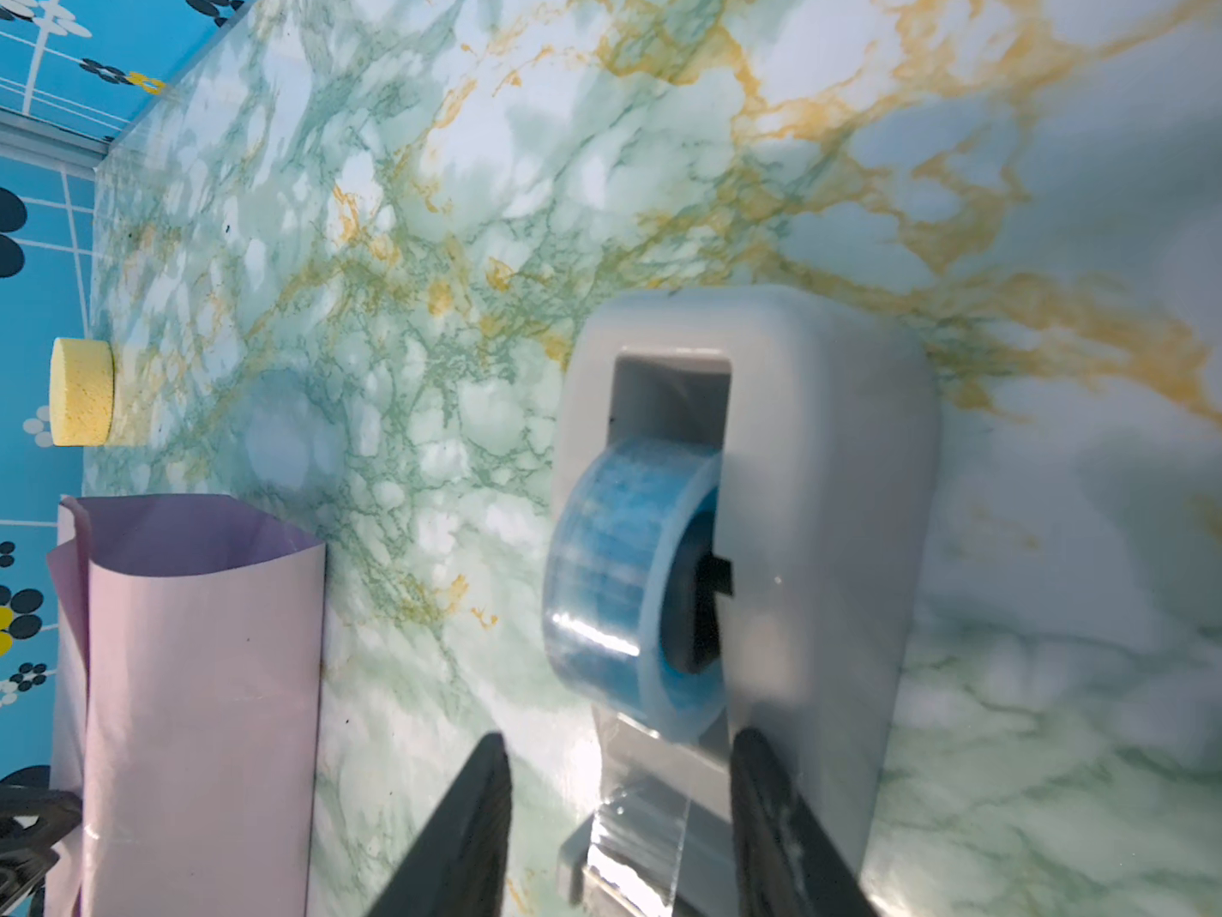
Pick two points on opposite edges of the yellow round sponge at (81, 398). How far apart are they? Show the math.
Real span ≈ 9.7 cm
Opposite edges: (81, 339), (81, 445)
Span in pixels = 445 - 339 = 106 px
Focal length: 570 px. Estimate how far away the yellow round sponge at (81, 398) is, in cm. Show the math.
Distance = focal length × real span / span in pixels = 570 × 9.7 / 106 = 52.2 cm
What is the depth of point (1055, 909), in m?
0.098
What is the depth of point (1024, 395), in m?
0.102
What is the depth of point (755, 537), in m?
0.081
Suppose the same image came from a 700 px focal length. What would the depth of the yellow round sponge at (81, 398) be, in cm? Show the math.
Distance = focal length × real span / span in pixels = 700 × 9.7 / 106 = 64.1 cm
